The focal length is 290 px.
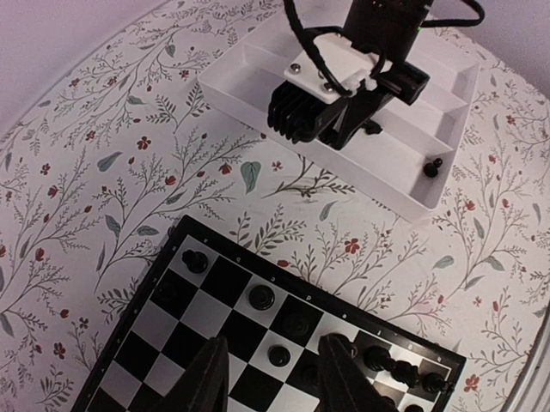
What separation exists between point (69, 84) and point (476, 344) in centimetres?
59.7

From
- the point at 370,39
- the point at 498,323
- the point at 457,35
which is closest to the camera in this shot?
the point at 370,39

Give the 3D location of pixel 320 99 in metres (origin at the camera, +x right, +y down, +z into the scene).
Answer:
(0.028, -0.060, 0.162)

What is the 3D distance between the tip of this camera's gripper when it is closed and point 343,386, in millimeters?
36

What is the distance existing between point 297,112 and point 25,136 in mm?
395

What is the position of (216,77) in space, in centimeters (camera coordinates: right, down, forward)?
(-6.3, -14.1, 31.0)

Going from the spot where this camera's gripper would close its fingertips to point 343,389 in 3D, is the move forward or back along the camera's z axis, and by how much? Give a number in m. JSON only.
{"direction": "back", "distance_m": 0.031}

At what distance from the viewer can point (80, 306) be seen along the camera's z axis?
0.747 ft

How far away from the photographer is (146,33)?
0.37 meters

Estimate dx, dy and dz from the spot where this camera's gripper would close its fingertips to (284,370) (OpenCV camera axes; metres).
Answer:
(0.009, 0.075, 0.102)

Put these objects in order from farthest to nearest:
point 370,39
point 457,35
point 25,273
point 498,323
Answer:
point 457,35 > point 25,273 > point 498,323 > point 370,39

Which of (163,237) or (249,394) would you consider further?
(163,237)

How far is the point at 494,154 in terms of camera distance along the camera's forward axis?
28.5 centimetres

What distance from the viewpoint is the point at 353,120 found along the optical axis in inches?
9.22

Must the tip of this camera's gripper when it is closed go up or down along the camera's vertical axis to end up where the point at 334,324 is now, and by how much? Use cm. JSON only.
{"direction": "down", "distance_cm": 4.3}

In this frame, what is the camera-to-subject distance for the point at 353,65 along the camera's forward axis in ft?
0.54

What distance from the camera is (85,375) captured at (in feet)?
0.67

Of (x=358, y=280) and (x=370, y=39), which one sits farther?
(x=358, y=280)

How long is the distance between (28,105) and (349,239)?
49.1cm

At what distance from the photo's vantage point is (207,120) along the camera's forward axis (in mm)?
301

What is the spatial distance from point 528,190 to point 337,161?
0.848ft

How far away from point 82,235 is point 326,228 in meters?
0.24

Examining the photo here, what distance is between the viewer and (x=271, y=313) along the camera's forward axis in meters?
0.21

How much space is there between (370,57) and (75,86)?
1.292 feet

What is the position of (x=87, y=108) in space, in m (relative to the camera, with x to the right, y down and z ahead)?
(-0.242, -0.122, 0.317)

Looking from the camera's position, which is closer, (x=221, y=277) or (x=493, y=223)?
(x=221, y=277)

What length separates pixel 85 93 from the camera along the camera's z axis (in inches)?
12.95
